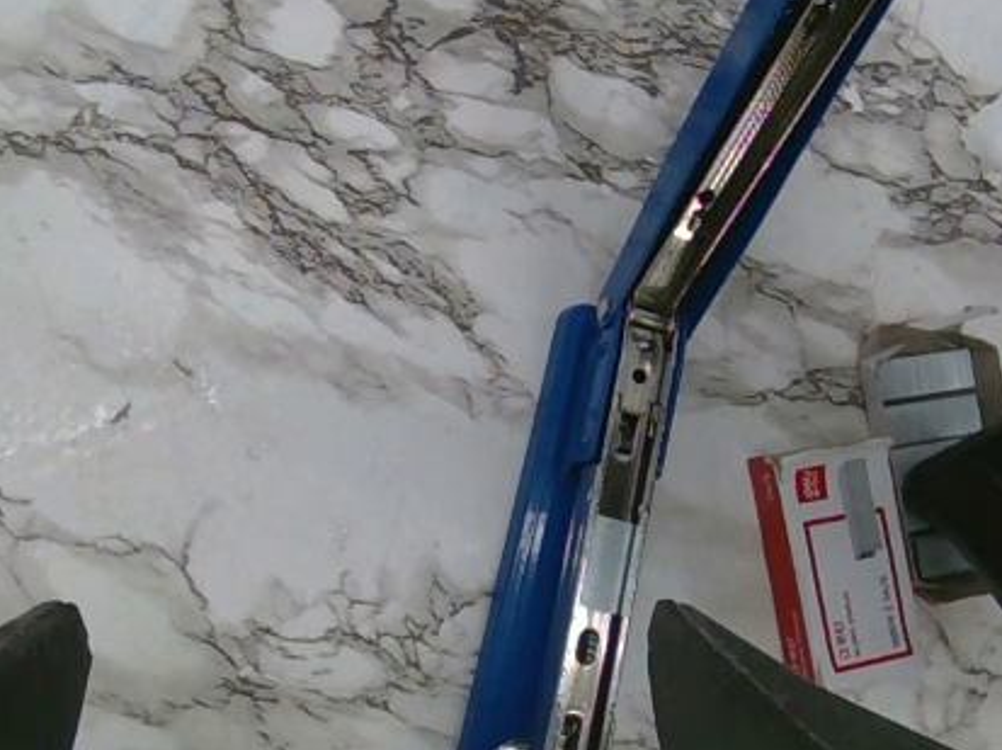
how long the white-and-red box at pixel (830, 515) is, in cm? A rough figure will do. Roughly 7 centimeters.
teleop here, will the white-and-red box at pixel (830, 515) fit between the pads at 7 centimeters open? Answer yes or no. Yes.
distance camera the white-and-red box at pixel (830, 515)
Use cm. A rough figure will do. Roughly 29 centimeters.
